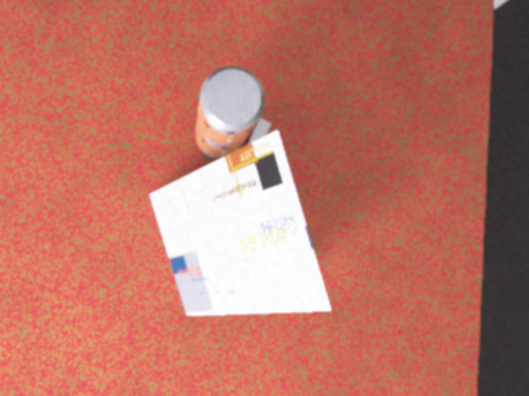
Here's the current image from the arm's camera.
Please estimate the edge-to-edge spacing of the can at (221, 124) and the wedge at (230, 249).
about 0.014 m
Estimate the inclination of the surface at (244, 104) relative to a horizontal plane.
about 0°
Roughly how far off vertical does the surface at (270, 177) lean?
about 33°
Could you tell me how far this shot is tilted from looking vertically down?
about 12°
